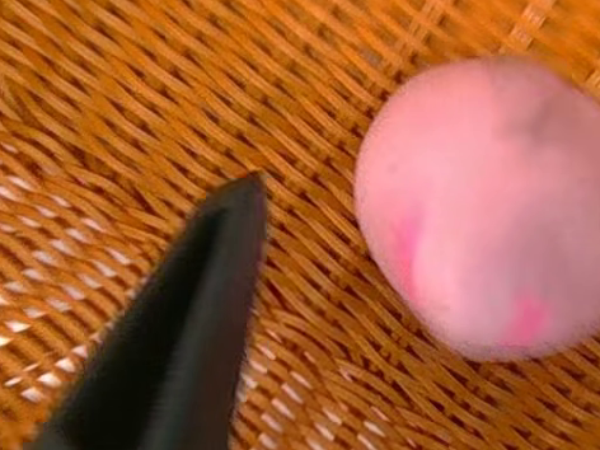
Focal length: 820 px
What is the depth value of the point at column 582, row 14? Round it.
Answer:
Around 20cm
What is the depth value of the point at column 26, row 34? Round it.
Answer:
Around 24cm
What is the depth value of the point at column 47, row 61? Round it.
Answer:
Around 24cm
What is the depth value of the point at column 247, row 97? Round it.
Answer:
Around 23cm
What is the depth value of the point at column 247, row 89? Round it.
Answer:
Around 23cm
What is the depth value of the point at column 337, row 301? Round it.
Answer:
Around 23cm
